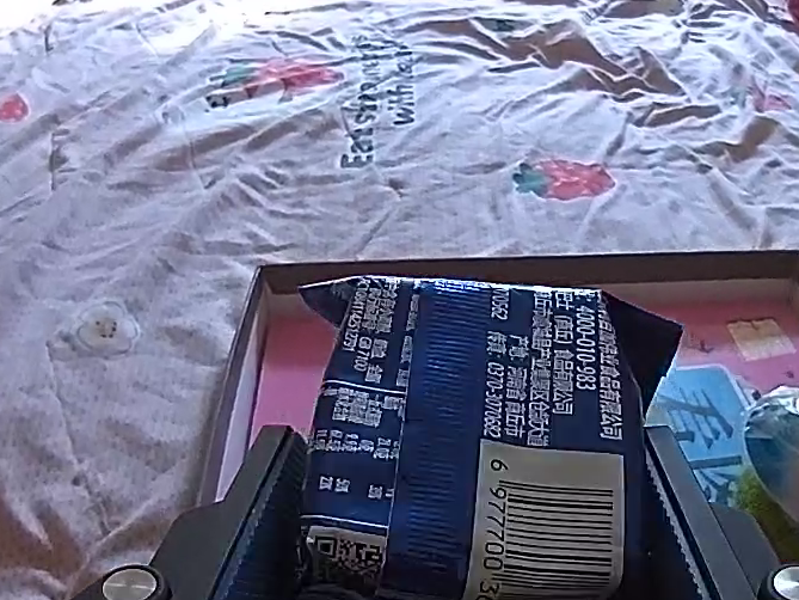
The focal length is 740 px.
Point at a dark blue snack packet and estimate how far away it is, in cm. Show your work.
Position in the image: (474, 479)
Edges: (310, 450), (643, 466)
Apparent size = sqrt((643 - 310)^2 + (466 - 450)^2) = 333 px
True size ≈ 4.7 cm
Depth = focal length * true size / apparent size = 740 * 4.7 / 333 = 10.4 cm
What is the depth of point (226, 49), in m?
0.662
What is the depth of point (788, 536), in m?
0.234
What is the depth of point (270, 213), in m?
0.446
